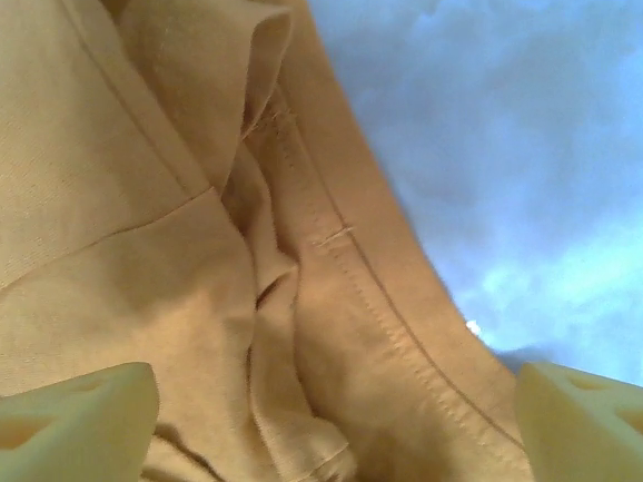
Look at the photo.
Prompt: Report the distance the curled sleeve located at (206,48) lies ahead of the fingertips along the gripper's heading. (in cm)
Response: 4.3 centimeters

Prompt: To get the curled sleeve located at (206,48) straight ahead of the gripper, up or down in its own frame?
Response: up

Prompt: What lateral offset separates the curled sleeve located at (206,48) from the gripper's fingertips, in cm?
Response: 3.1 centimeters left

